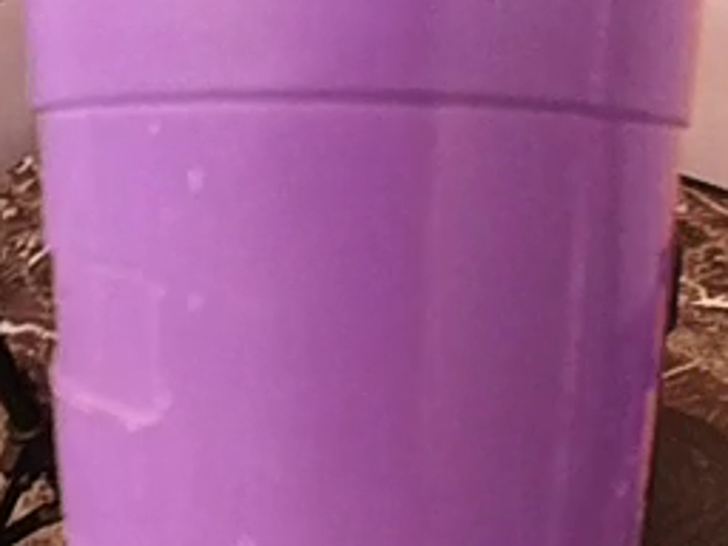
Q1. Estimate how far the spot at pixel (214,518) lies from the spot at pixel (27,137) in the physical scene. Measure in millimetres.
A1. That's roughly 813mm.

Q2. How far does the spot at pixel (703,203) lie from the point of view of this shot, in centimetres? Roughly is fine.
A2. Looks like 55cm.

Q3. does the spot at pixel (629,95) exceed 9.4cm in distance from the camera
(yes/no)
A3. no

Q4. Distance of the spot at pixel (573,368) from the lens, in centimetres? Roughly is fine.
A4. Approximately 4cm.

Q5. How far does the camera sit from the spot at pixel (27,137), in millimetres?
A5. Estimated at 793mm.

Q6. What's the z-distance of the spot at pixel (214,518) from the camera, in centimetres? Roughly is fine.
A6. Roughly 4cm.

